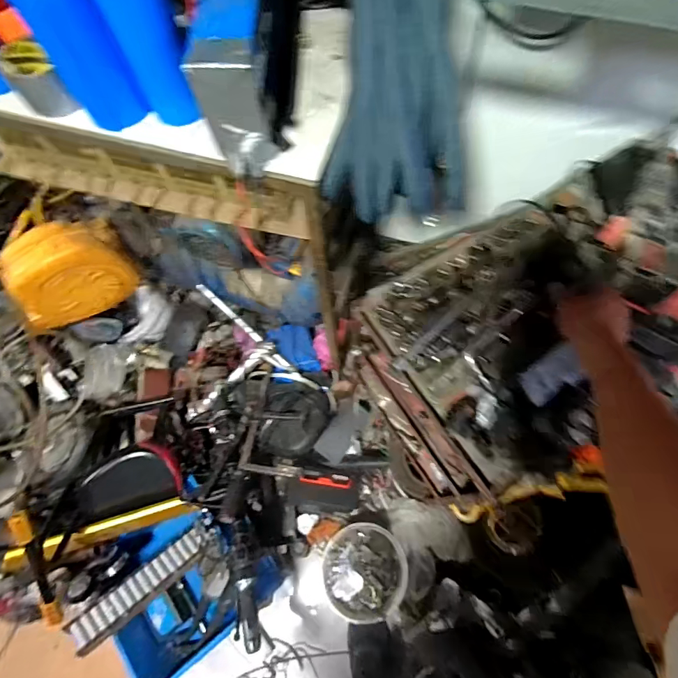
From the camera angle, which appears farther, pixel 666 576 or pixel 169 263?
pixel 169 263

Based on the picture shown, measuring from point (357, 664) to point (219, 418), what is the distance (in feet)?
2.28

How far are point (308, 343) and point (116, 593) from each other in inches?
28.84

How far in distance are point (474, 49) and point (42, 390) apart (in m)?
1.44

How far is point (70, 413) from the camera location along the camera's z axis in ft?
4.14

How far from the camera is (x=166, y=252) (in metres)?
1.23

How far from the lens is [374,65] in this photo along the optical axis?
1.315 feet

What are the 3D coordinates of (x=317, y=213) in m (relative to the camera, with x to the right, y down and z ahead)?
(-0.027, -0.187, 0.625)

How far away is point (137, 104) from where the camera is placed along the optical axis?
1.891 feet

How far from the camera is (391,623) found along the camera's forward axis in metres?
1.20

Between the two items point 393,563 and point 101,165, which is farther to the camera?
point 393,563

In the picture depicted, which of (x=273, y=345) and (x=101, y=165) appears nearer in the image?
(x=101, y=165)

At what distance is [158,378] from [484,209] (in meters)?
1.08

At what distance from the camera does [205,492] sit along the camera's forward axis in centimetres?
105.6

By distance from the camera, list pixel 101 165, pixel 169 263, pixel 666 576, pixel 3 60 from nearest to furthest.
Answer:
pixel 666 576 < pixel 3 60 < pixel 101 165 < pixel 169 263

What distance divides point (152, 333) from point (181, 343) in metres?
0.11

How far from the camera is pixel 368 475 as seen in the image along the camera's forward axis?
4.173 feet

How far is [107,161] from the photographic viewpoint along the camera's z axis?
0.72 metres

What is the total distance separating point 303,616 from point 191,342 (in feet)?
2.69

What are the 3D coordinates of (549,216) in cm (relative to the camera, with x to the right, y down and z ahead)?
(39.9, -23.3, 77.0)

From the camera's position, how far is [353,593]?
111.6cm

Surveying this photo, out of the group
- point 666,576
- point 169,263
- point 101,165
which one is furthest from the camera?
point 169,263

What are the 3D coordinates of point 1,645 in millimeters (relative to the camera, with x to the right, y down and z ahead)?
(-846, 770, 1221)
